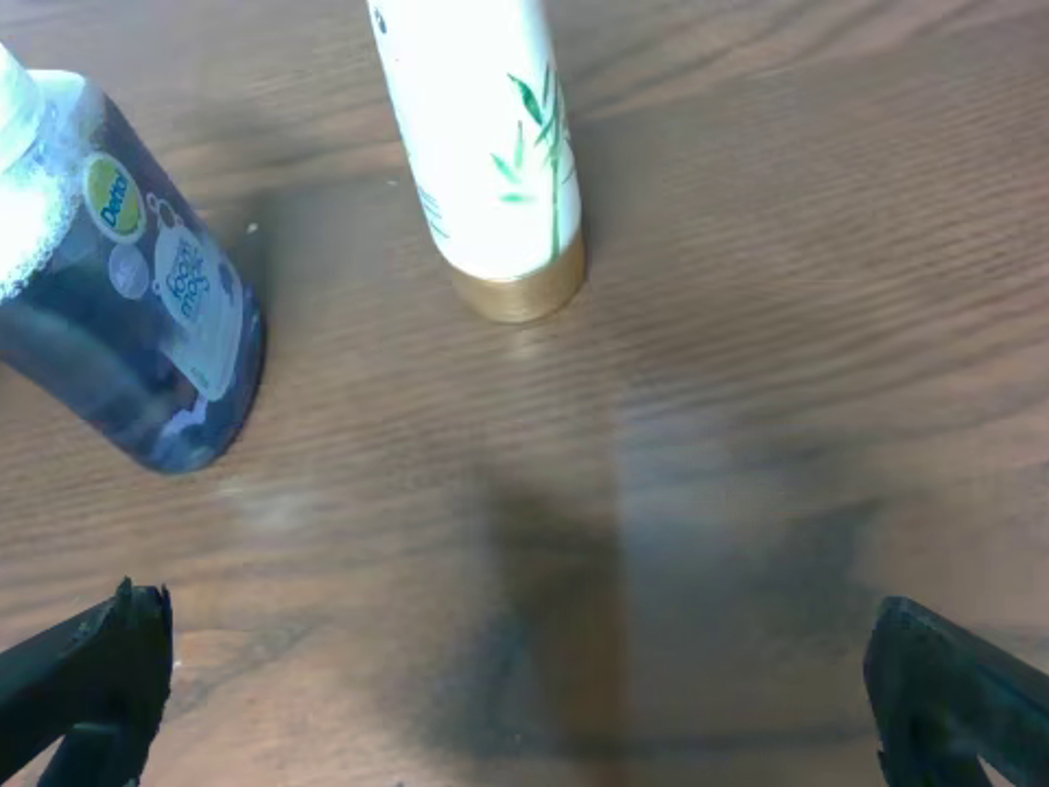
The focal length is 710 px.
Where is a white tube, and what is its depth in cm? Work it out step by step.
Pixel: (481, 141)
Edges: (411, 169), (569, 134)
Span in the image = √((569 - 411)² + (169 - 134)²) = 162 px
True span ≈ 4.6 cm
Depth = focal length · true span / span in the image = 710 · 4.6 / 162 = 20.2 cm
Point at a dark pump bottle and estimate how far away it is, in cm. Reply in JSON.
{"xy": [88, 287], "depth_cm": 18.0}
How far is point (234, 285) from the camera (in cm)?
24.3
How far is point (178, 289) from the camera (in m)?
0.208
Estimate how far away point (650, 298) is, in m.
0.241
